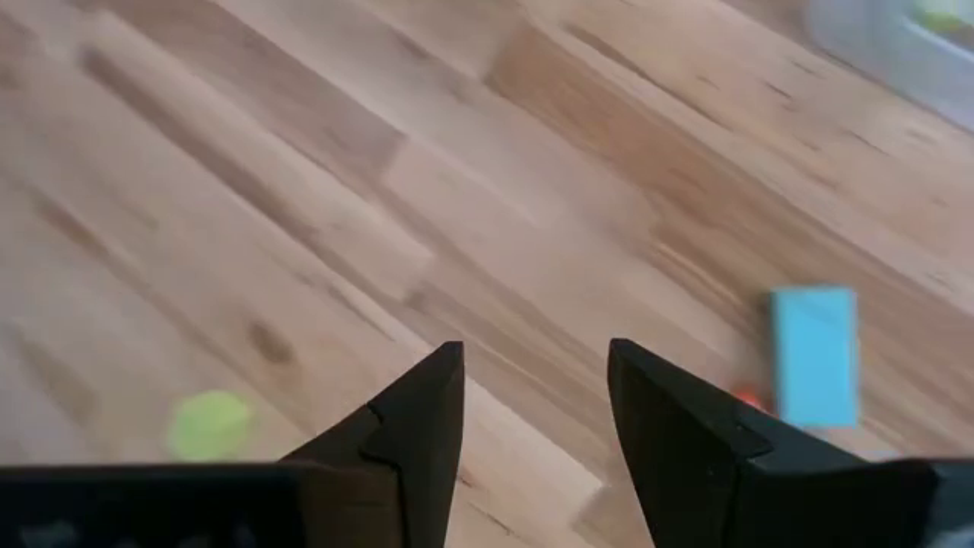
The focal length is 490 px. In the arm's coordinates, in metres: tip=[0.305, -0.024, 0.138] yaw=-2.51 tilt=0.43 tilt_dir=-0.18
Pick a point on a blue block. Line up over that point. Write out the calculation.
Blue block: pixel (813, 311)
Where the gripper would land: (606, 298)
Offset right in the picture: about 0.091 m
Offset up in the picture: about -0.003 m
Picture right, in the arm's axes = (cos(yaw), sin(yaw)) = (cos(-2.51), sin(-2.51)) = (-0.807, -0.590)
Picture up, in the arm's axes = (-sin(yaw), cos(yaw)) = (0.590, -0.807)
Move = offset right * picture right + offset up * picture up = 0.091 * (-0.807, -0.590) + (-0.003) * (0.590, -0.807) = (-0.075, -0.051) m
Goal = tip + move = (0.305, -0.024) + (-0.075, -0.051) = (0.230, -0.075) m
Distance to move = sqrt((-0.075)^2 + (-0.051)^2) = 0.091 m
Lined up before the move (within 0.02 m)? 0.091 >= 0.02, so no
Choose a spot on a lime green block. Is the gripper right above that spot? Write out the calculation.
Lime green block: pixel (210, 423)
Where the gripper would land: (606, 298)
Offset right in the picture: about -0.250 m
Offset up in the picture: about -0.089 m
Picture right, in the arm's axes = (cos(yaw), sin(yaw)) = (cos(-2.51), sin(-2.51)) = (-0.807, -0.590)
Picture up, in the arm's axes = (-sin(yaw), cos(yaw)) = (0.590, -0.807)
Move = offset right * picture right + offset up * picture up = -0.250 * (-0.807, -0.590) + (-0.089) * (0.590, -0.807) = (0.149, 0.219) m
Goal = tip + move = (0.305, -0.024) + (0.149, 0.219) = (0.454, 0.195) m
Distance to move = sqrt(0.149^2 + 0.219^2) = 0.265 m
Lined up (within 0.02 m)? 0.265 >= 0.02, so no
